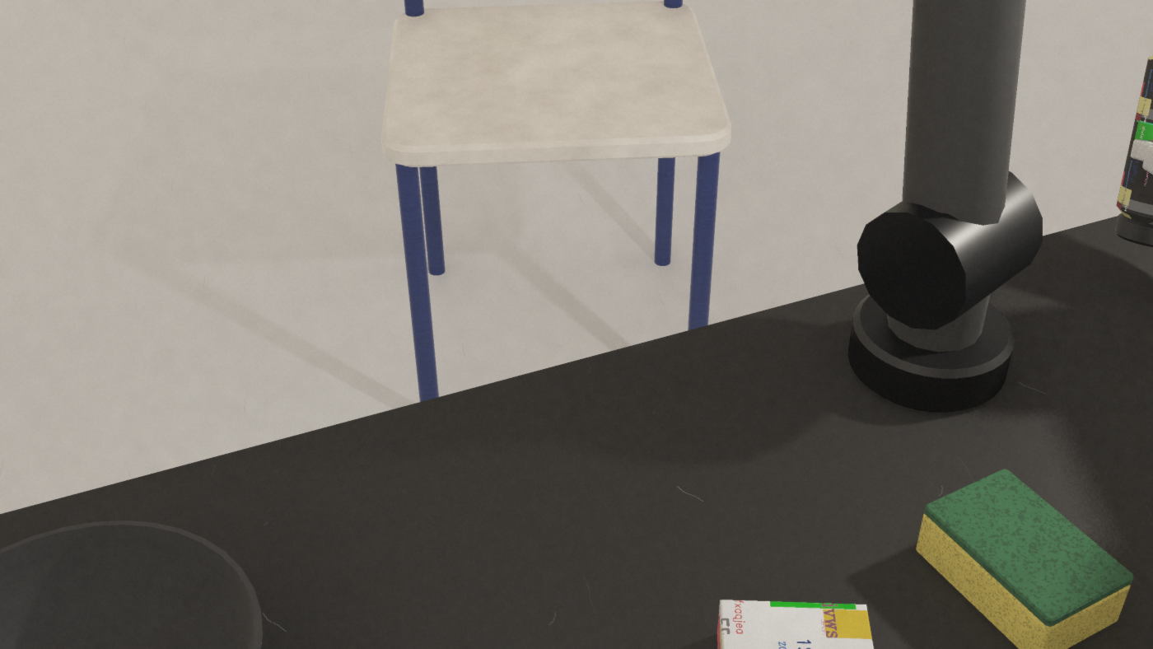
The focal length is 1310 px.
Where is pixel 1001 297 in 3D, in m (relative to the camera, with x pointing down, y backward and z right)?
(-0.019, -0.920, 0.300)

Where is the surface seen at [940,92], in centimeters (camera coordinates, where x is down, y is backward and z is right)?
(-12.9, -72.4, 20.2)

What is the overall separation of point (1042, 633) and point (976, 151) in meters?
0.266

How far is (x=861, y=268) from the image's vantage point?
807 mm

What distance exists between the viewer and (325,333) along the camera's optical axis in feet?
6.738

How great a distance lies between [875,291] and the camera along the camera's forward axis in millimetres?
807

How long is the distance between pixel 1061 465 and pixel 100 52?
2.562 metres

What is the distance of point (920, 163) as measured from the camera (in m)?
0.755

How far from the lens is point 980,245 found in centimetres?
76.0

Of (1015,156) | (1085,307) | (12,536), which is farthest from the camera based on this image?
(1015,156)

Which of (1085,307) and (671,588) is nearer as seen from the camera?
(671,588)

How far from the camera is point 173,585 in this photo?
0.671m

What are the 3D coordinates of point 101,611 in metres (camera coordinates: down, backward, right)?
(0.148, -0.674, -0.245)

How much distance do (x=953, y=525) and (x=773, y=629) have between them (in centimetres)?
12.1

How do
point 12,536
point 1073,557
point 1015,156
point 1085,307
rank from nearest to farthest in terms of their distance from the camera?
point 1073,557, point 12,536, point 1085,307, point 1015,156

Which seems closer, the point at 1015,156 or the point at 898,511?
the point at 898,511

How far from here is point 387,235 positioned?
2276mm

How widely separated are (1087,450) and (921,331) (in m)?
0.122

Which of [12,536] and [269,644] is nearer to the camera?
[269,644]

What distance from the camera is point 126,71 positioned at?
2.788 m

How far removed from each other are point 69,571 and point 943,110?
20.83 inches

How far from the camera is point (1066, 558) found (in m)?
0.677

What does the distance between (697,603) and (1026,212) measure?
0.312m
